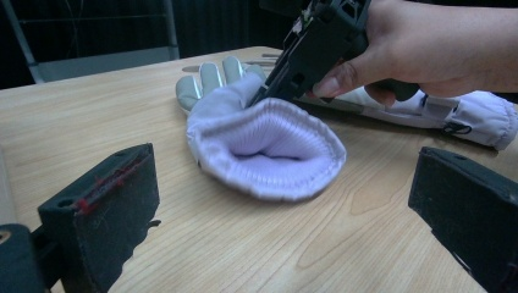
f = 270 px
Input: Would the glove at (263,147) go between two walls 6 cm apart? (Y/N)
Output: N
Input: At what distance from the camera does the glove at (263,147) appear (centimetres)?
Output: 20.8 cm
